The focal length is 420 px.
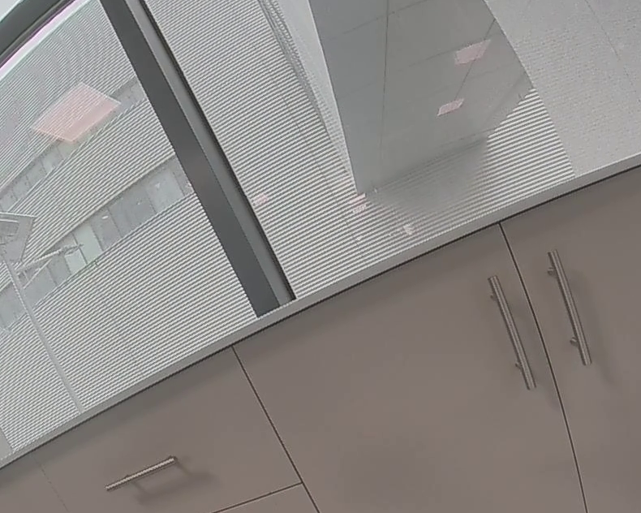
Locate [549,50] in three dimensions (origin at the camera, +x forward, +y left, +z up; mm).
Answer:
(899, -502, 489)

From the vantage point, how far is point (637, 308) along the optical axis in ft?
1.597

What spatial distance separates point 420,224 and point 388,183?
123 mm

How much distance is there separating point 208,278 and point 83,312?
0.430 meters

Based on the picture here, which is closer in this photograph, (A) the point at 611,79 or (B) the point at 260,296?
(A) the point at 611,79

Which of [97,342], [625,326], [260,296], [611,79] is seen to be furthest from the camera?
[97,342]

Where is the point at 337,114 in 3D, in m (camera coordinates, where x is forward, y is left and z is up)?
(1.057, -0.043, 0.346)

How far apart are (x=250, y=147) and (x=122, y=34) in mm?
468

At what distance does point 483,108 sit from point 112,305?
1103mm

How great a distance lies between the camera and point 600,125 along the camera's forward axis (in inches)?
32.84

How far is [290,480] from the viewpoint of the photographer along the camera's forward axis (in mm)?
535

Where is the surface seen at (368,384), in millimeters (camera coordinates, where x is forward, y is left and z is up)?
(526, -64, -161)

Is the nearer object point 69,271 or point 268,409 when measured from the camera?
point 268,409

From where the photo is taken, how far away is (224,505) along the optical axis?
546 mm

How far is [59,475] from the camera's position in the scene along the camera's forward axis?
0.582 meters

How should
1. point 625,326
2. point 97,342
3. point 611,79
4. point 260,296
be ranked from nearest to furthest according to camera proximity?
point 625,326 → point 611,79 → point 260,296 → point 97,342

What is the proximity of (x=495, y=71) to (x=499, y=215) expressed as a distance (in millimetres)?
694

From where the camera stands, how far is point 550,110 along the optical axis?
0.992 metres

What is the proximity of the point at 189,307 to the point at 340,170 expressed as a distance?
517mm

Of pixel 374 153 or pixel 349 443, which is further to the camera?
pixel 374 153

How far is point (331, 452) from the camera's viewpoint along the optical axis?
0.529m

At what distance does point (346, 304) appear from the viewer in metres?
0.531

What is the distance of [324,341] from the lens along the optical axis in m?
0.534
